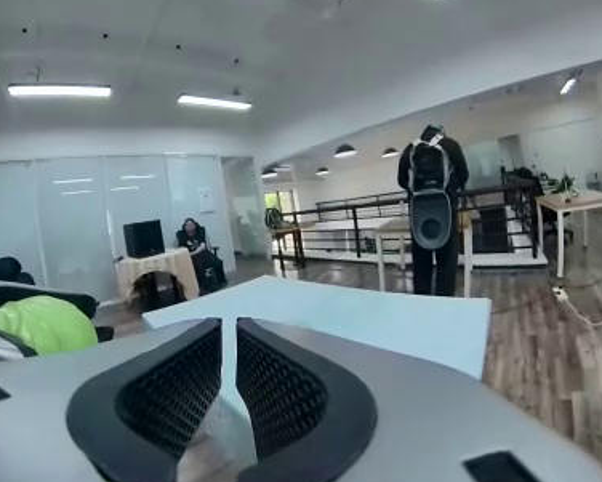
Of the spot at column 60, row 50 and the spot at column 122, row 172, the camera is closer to the spot at column 60, row 50.
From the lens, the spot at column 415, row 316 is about 0.86 m away.
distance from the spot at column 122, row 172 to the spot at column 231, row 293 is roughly 3.20 m
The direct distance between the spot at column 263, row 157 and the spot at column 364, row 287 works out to 3.35 m.
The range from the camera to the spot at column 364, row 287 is 3.13 m.
